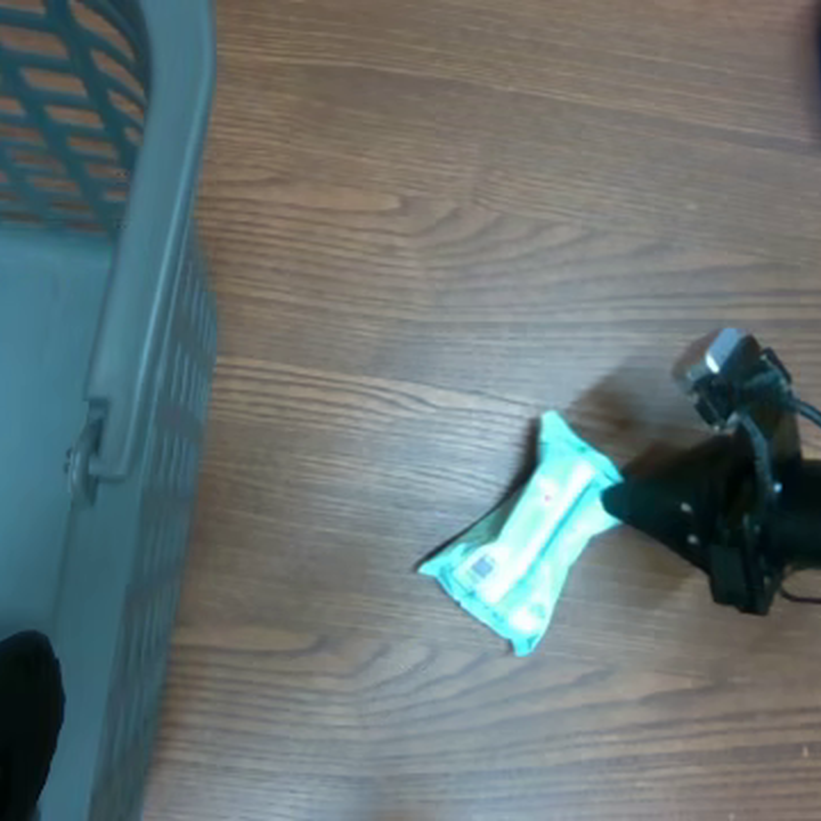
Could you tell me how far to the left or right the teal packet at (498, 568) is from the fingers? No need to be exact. The lateral offset of the teal packet at (498, 568) from the gripper fingertips is 3 cm to the right.
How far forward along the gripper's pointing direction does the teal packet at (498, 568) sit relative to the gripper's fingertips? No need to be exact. Measured along the approach axis, the fingertips are short of the teal packet at (498, 568) by 29 cm.
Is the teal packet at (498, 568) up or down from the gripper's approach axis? In the gripper's own frame, pointing straight at the teal packet at (498, 568) requires the gripper to move down.
